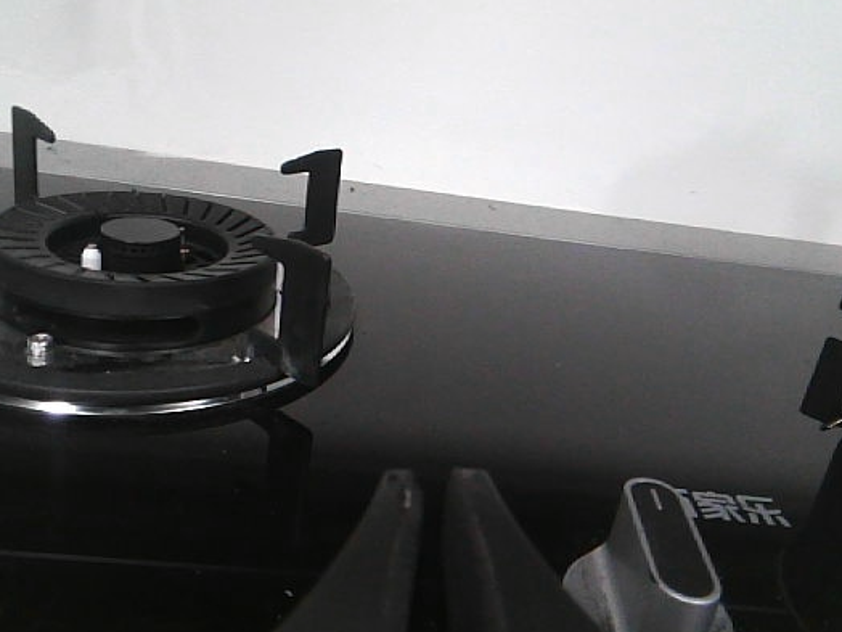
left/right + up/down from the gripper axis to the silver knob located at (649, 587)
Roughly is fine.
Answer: right 48 millimetres and down 49 millimetres
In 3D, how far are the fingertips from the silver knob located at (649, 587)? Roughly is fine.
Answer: 82 millimetres
